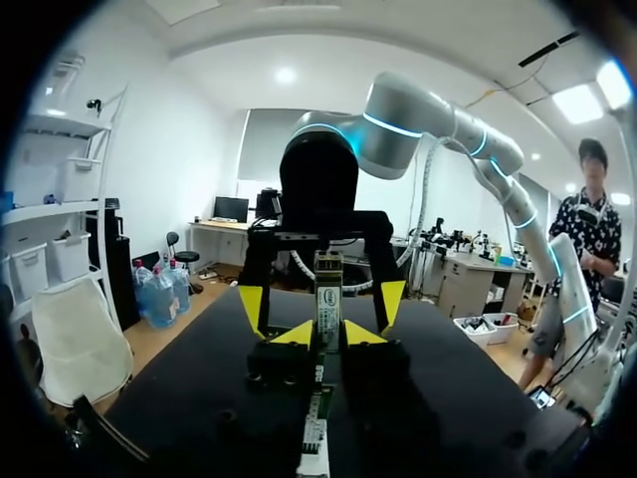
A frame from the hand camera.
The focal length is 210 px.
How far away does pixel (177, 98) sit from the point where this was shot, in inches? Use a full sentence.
In camera coordinates, pixel (177, 98) has a depth of 58.2in.
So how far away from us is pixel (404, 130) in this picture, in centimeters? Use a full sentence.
In camera coordinates, pixel (404, 130) has a depth of 24.8cm.
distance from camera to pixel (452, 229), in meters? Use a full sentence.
The depth of pixel (452, 229) is 2.883m.
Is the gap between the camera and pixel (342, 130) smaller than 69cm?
Yes
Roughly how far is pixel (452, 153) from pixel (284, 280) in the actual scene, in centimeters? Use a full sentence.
Measured point to point, pixel (452, 153) and pixel (284, 280) are 326.1cm apart.
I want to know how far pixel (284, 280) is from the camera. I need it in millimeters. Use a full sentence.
The depth of pixel (284, 280) is 2749mm.
